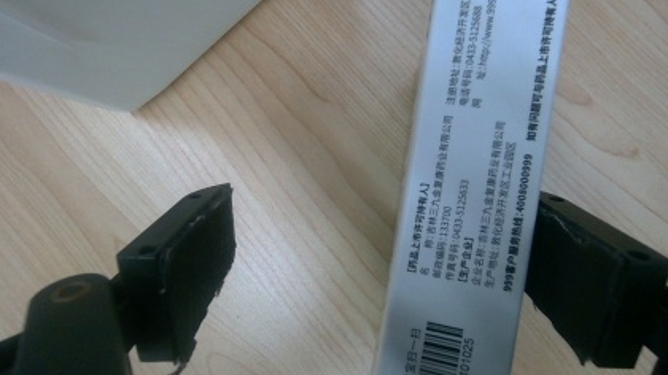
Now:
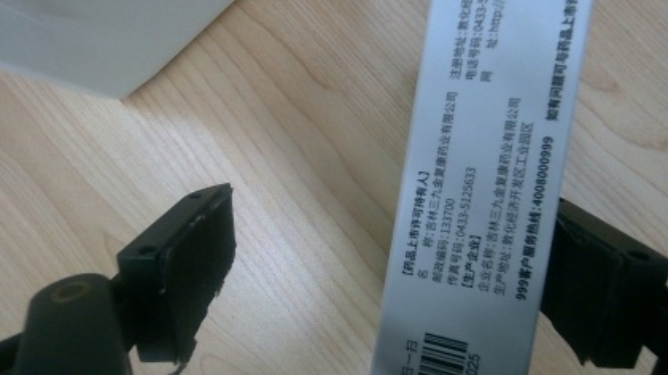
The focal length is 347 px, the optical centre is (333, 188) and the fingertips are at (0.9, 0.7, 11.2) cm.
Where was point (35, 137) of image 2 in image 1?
[49, 147]
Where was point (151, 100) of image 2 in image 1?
[160, 113]
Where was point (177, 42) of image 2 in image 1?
[186, 58]
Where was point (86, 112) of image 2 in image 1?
[98, 124]
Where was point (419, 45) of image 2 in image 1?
[410, 63]
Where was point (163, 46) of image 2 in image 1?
[172, 63]
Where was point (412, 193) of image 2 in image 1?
[415, 202]
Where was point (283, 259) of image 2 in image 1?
[286, 261]
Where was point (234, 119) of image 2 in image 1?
[239, 130]
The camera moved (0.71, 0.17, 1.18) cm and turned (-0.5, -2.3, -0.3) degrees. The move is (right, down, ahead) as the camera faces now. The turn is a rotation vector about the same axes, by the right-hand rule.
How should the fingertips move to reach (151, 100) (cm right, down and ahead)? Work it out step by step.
Match in image 1: (160, 113)
Lens distortion: small
Corrected for the turn = (160, 113) rotated by (0.5, 2.3, 0.3) degrees = (177, 110)
Parallax in x = 177 - 151 = 26 px
Pixels from centre = 177 - 333 = -156 px
Depth = (focal length * move right - pixels from centre * move ahead) / parallax = (347 * 0.71 - (-156) * 1.18) / 26 = (246.37 - (-184.08)) / 26 = 430.45 / 26 = 16.6 cm
Right of the camera = (x - centre x) * depth / focal length = (151 - 333) * 16.6 / 347 = -8.7 cm
Down from the camera = (y - centre y) * depth / focal length = (100 - 188) * 16.6 / 347 = -4.2 cm
Offset = (right, down, depth) - fingertips = (-8.7, -4.2, 16.6) - (0.9, 0.7, 11.2) = (-9.6, -4.9, 5.4) cm
Between the fingers? no
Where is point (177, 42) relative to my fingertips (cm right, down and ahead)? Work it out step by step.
Match in image 1: (186, 58)
Lens distortion: small
Corrected for the turn = (186, 58) rotated by (0.5, 2.3, 0.3) degrees = (202, 56)
Parallax in x = 202 - 177 = 25 px
Pixels from centre = 202 - 333 = -131 px
Depth = (focal length * move right - pixels from centre * move ahead) / parallax = (347 * 0.71 - (-131) * 1.18) / 25 = (246.37 - (-154.58)) / 25 = 400.95 / 25 = 16.0 cm
Right of the camera = (x - centre x) * depth / focal length = (177 - 333) * 16.0 / 347 = -7.2 cm
Down from the camera = (y - centre y) * depth / focal length = (42 - 188) * 16.0 / 347 = -6.7 cm
Offset = (right, down, depth) - fingertips = (-7.2, -6.7, 16.0) - (0.9, 0.7, 11.2) = (-8.1, -7.4, 4.8) cm
Between the fingers? no
